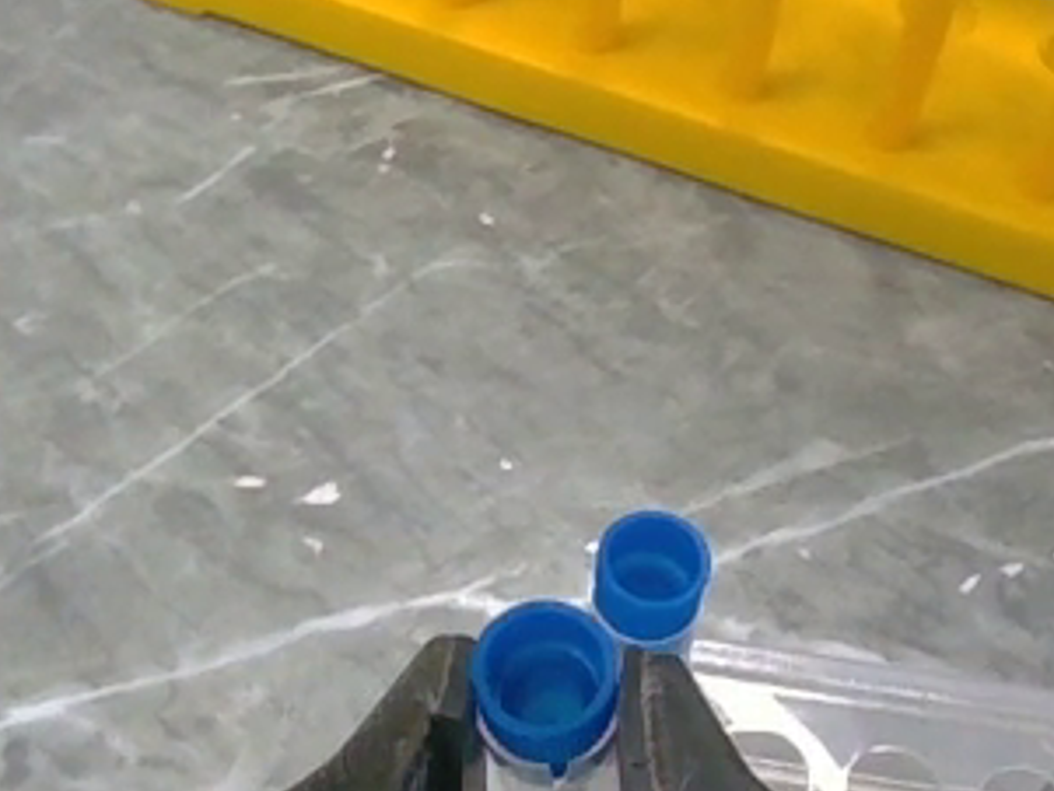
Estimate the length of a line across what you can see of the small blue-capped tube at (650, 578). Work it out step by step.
True size ≈ 1.3 cm
Edge pixels: (596, 562), (706, 596)
Apparent size = √((706 − 596)² + (596 − 562)²) = 115 px
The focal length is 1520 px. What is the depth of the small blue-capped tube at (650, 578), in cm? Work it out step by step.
Depth = focal length × true size ÷ apparent size = 1520 × 1.3 ÷ 115 = 17.2 cm
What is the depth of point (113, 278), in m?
0.292
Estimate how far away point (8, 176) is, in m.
0.303
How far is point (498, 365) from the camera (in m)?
0.289
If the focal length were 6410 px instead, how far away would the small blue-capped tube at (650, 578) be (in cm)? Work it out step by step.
Depth = focal length × true size ÷ apparent size = 6410 × 1.3 ÷ 115 = 72.5 cm
